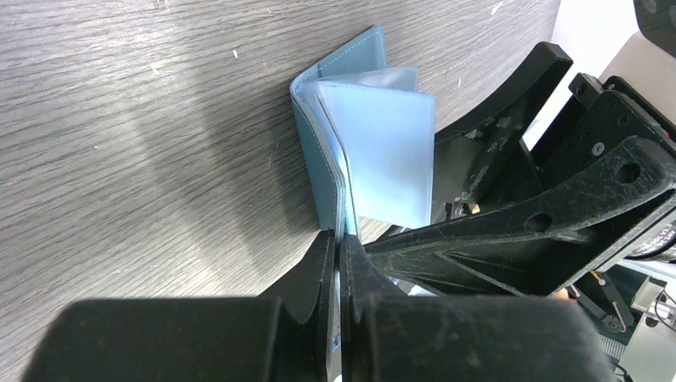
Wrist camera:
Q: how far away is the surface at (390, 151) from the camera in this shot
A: 196 millimeters
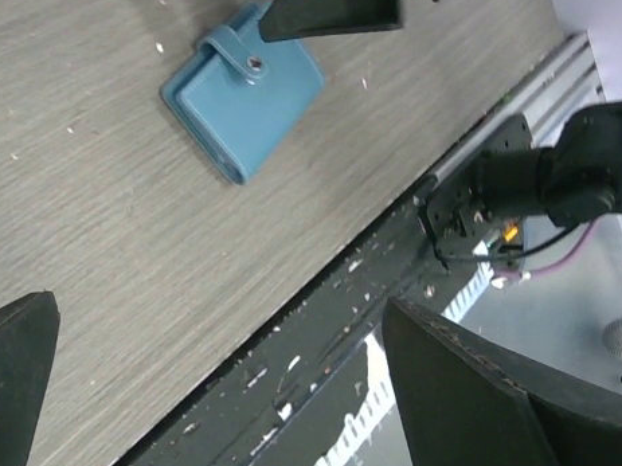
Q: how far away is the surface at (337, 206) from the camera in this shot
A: 451 millimeters
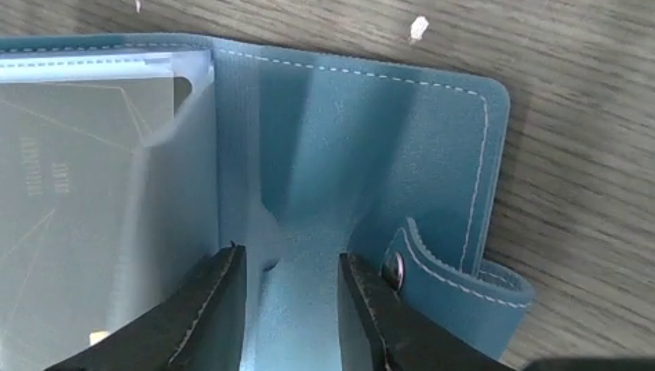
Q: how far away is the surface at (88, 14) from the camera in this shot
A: 172 millimeters
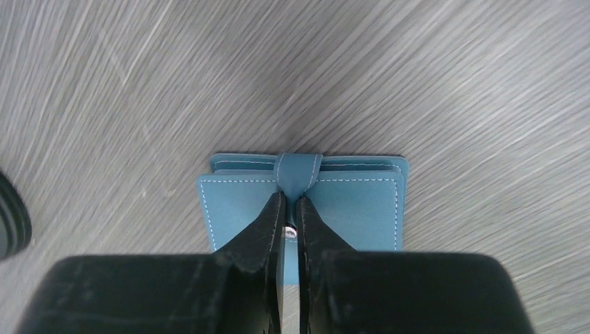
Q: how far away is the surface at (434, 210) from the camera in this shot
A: 156 millimeters
